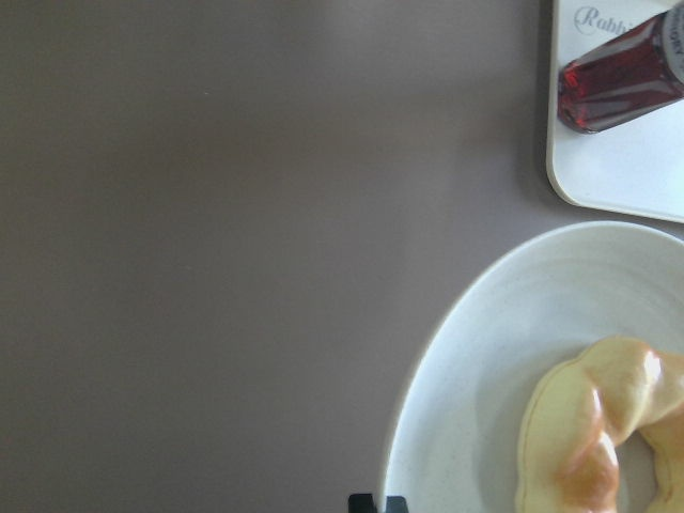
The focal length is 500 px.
Pixel x=482, y=371 is at a depth of 193 millimeters.
Measured from the camera, pixel x=431, y=253 is 362 millimeters away.
The straight-line distance between pixel x=219, y=131 and pixel x=149, y=179 is 53 millimeters.
The distance between the lens and pixel x=149, y=179 is 299 millimeters.
